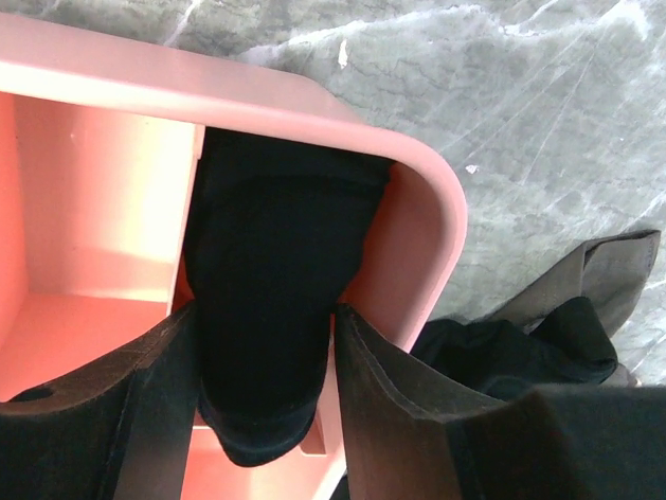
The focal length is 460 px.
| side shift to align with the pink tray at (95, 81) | left by 2.8 centimeters |
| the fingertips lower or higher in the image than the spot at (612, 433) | higher |
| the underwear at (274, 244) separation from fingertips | 3.4 centimeters |
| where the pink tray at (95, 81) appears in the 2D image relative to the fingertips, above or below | above |
